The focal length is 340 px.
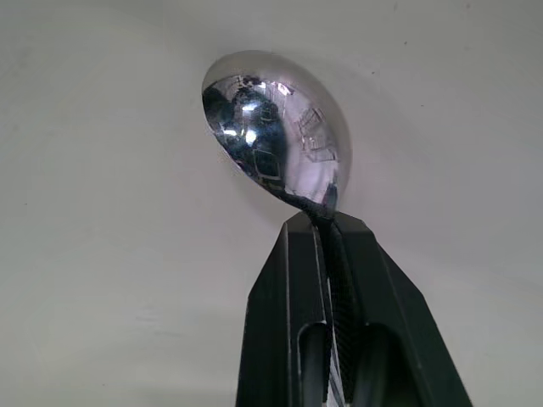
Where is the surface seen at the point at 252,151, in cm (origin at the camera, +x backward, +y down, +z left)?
(-8.9, -1.4, 0.4)

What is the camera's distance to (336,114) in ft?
0.344

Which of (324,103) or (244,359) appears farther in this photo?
(324,103)

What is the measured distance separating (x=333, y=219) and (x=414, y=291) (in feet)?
0.086

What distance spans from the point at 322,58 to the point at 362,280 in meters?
0.075

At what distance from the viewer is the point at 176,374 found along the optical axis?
0.385 ft

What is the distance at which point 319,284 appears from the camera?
0.066 m

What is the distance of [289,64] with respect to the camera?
0.103m

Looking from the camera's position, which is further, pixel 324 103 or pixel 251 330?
pixel 324 103

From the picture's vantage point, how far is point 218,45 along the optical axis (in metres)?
0.101

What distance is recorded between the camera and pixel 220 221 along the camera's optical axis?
0.105 metres

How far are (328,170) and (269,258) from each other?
0.102 ft

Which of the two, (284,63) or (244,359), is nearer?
(244,359)

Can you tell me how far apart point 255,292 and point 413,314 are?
1.19 inches

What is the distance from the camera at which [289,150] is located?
87 mm

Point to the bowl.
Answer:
(277,136)

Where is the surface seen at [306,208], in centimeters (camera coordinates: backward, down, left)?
(-8.8, 0.1, -1.0)

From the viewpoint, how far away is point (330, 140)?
9.3 cm
